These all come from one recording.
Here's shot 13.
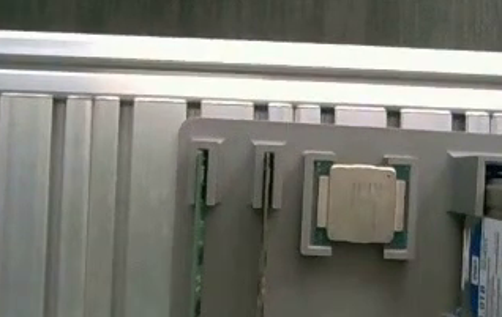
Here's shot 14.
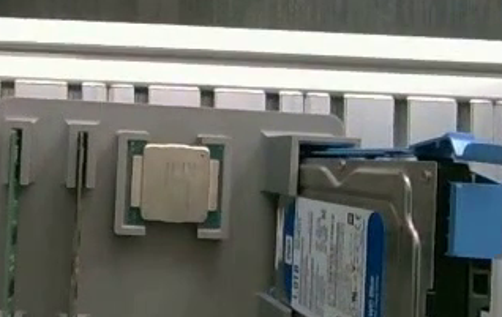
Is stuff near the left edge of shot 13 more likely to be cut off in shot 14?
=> Yes.
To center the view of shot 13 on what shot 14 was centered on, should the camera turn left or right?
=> Right.
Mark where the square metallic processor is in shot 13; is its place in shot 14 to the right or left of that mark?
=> Left.
